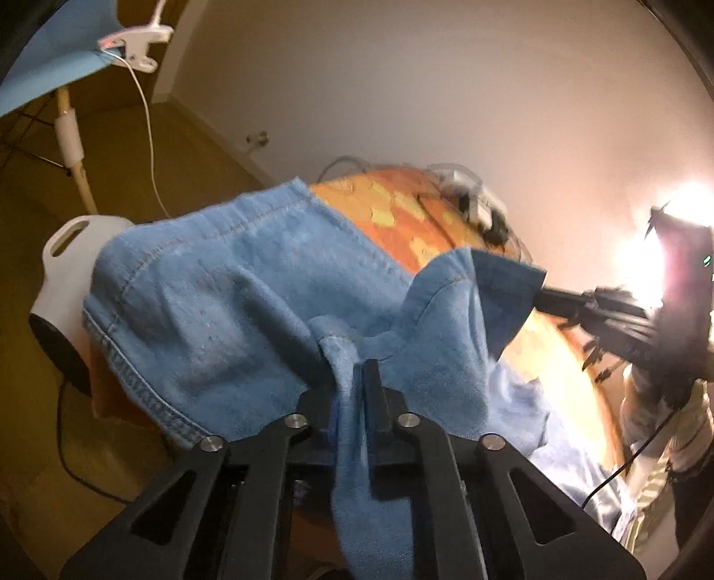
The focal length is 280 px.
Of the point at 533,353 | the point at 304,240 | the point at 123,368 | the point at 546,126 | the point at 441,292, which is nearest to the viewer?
the point at 123,368

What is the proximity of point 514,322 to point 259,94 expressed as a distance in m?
0.933

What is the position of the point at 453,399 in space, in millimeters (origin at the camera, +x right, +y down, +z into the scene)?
(45, 45, 111)

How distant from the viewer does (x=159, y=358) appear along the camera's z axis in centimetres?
9.7

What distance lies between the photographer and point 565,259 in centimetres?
48.4

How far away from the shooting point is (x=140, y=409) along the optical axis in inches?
3.33

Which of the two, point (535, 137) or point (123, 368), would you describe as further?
point (535, 137)

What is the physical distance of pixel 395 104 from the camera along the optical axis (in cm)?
52.8

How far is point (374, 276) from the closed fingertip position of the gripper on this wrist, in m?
0.081

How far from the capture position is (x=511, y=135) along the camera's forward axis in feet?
1.441

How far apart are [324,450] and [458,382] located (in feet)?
0.235

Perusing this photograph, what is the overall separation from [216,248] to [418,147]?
575 millimetres

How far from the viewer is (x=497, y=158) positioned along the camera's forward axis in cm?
48.0

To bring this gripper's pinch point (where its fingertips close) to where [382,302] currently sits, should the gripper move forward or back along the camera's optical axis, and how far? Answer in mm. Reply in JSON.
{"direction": "forward", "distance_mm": 46}

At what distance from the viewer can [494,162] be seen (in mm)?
487

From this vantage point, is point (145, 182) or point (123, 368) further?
point (145, 182)

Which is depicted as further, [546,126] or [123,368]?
[546,126]

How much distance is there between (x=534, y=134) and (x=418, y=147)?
276mm

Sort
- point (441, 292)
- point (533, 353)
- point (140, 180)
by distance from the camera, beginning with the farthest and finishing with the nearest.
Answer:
1. point (140, 180)
2. point (533, 353)
3. point (441, 292)

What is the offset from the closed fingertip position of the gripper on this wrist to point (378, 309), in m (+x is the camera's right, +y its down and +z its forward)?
(0.017, -0.027, 0.042)

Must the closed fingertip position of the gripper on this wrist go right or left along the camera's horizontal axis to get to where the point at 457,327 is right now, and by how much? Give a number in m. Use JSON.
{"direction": "right", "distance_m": 0.053}

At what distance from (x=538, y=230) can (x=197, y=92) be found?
4.290 feet

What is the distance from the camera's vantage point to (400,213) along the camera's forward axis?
325 mm

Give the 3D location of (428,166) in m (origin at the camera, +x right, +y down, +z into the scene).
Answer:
(0.177, -0.304, 0.566)

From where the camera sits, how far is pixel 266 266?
0.516 ft

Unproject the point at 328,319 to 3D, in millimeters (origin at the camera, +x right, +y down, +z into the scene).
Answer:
(-12, 12, 150)

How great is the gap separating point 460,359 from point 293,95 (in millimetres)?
826
